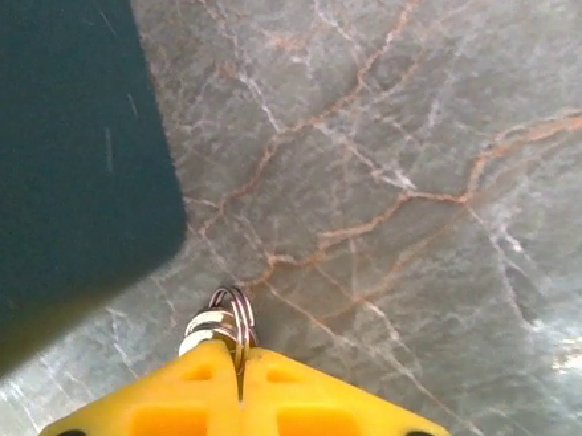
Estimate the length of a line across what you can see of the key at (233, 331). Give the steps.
Physical size: about 1.2 cm
Edge pixels: (196, 315), (258, 342)
Apparent size = sqrt((258 - 196)^2 + (342 - 315)^2) = 68 px
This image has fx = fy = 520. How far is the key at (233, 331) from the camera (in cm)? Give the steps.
Distance = focal length * physical size / apparent size = 520 * 1.2 / 68 = 9.2 cm
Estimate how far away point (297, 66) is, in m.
0.086
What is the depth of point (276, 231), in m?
0.091
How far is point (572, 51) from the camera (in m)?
0.075
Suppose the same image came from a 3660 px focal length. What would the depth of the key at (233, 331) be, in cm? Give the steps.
Distance = focal length * physical size / apparent size = 3660 * 1.2 / 68 = 64.6 cm
